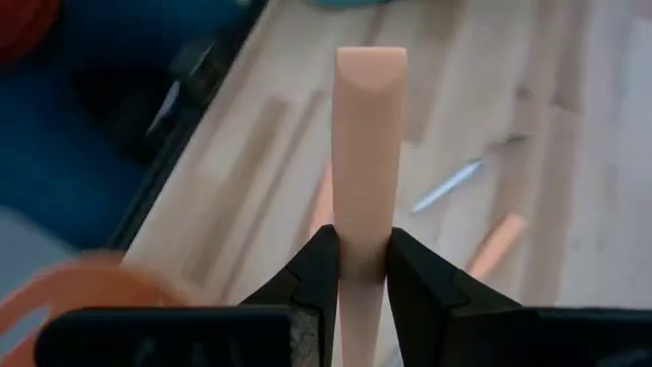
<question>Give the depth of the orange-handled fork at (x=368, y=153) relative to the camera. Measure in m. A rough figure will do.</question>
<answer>The depth is 0.09 metres.</answer>
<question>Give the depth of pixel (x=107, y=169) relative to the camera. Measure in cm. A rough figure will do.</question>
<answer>Around 42 centimetres.</answer>
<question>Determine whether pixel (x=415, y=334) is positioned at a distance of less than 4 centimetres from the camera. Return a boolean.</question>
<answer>false</answer>
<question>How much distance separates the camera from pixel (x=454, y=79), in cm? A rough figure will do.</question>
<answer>Its depth is about 39 centimetres.</answer>
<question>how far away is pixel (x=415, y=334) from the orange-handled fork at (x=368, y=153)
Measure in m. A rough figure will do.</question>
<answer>Looks like 0.05 metres.</answer>
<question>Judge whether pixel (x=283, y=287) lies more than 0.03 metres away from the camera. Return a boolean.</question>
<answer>true</answer>
